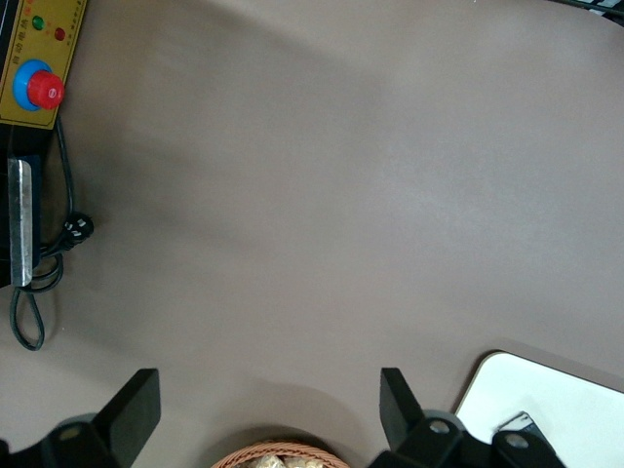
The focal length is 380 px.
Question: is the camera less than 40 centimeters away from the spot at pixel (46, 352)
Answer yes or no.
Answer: no

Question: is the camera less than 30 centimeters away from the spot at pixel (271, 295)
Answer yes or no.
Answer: no

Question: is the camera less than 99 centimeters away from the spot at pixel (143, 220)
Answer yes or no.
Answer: yes

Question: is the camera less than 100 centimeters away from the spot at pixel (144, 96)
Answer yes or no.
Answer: yes

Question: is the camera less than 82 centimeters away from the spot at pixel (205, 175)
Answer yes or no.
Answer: yes

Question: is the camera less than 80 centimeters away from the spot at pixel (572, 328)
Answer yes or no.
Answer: yes

